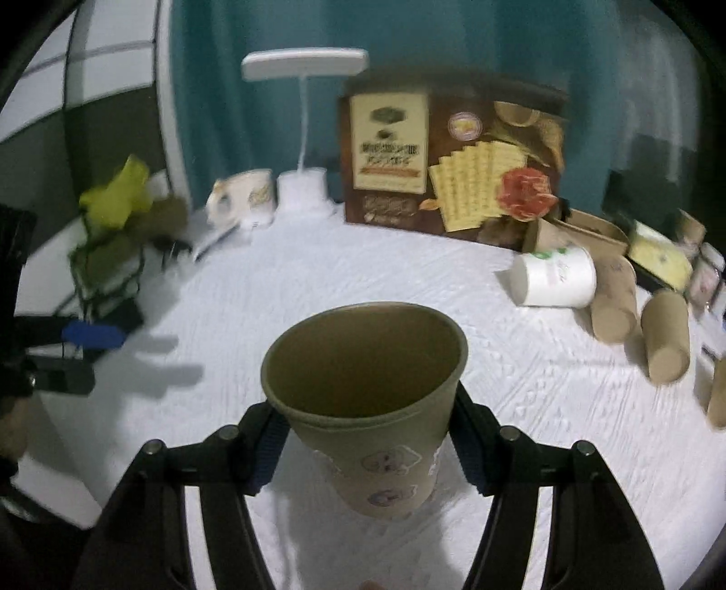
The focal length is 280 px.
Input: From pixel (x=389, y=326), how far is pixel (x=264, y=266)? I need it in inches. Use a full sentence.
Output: As the crow flies, pixel (x=389, y=326) to pixel (x=264, y=266) is 11.0 inches.
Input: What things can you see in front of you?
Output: I can see several paper cups, a mug, a white lamp, a brown printed box, a white tablecloth and a teal curtain.
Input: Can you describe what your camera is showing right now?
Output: A brown paper cup is held between two black gripper fingers above a white-covered table, with more paper cups, a mug, a white lamp and a large brown box further back.
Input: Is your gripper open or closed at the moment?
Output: It is partly open, with its fingers closed around something.
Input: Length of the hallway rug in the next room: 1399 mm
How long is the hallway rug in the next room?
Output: 1399 mm
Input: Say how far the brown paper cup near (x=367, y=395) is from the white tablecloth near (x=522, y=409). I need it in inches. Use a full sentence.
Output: A straight line from the brown paper cup near (x=367, y=395) to the white tablecloth near (x=522, y=409) would be 5.2 inches long.
